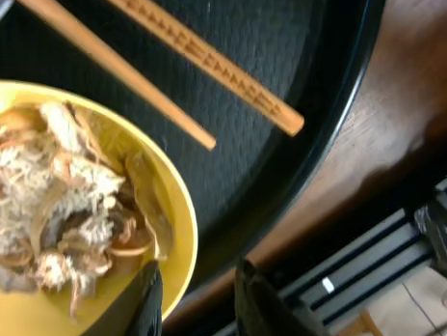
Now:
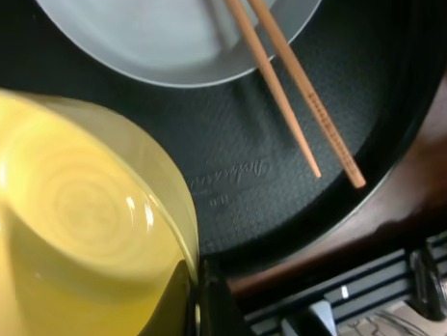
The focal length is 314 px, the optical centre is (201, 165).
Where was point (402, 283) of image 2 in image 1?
[414, 249]
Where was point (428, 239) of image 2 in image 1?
[438, 186]
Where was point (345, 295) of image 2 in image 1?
[330, 289]
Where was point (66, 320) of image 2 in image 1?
out of view
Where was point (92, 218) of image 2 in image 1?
out of view
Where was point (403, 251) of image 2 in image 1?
[403, 212]
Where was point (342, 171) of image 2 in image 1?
[280, 121]
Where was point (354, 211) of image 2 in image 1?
[310, 180]
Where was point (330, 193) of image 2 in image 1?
[271, 159]
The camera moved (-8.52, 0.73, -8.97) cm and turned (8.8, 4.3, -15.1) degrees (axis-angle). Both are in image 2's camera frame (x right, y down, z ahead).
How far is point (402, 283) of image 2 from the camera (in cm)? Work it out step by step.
Match in image 1: (414, 249)
Lens distortion: small
With the camera's turn undone = (414, 249) rotated by (-8.8, -4.3, 15.1) degrees = (359, 350)
Shift in y = 350 - 283 = 67 px
Pixels from centre = 350 - 165 = 185 px
Depth = (focal length · move down - pixels from centre · move ahead) / shift = (314 · 0.73 - 185 · (-8.97)) / 67 = (229.22 - (-1659.45)) / 67 = 1888.67 / 67 = 28.2 cm
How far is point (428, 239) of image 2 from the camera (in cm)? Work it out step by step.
Match in image 1: (438, 186)
Lens distortion: small
With the camera's turn undone = (438, 186) rotated by (-8.8, -4.3, 15.1) degrees = (391, 290)
Shift in y = 290 - 239 = 51 px
Pixels from centre = 290 - 165 = 125 px
Depth = (focal length · move down - pixels from centre · move ahead) / shift = (314 · 0.73 - 125 · (-8.97)) / 51 = (229.22 - (-1121.25)) / 51 = 1350.47 / 51 = 26.5 cm
